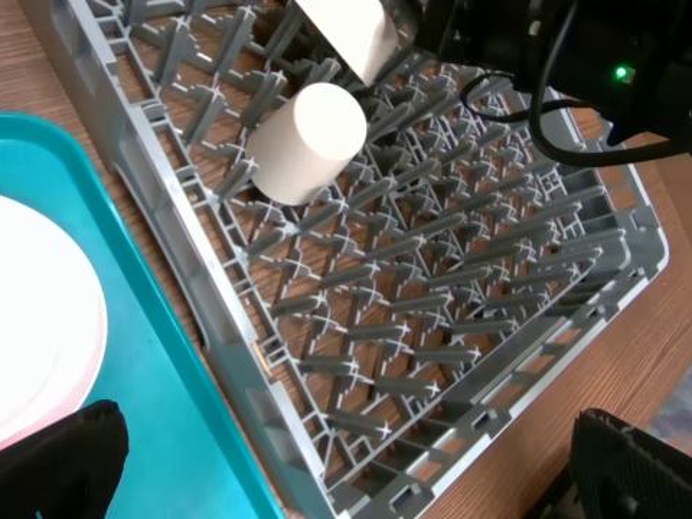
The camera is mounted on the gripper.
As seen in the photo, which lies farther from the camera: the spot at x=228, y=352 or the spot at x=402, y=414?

The spot at x=402, y=414.

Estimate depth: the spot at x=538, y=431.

About 20.6 inches.

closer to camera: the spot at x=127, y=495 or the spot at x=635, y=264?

The spot at x=127, y=495.

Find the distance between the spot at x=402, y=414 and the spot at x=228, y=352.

About 7.6 inches.

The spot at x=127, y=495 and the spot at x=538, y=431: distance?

About 16.6 inches.

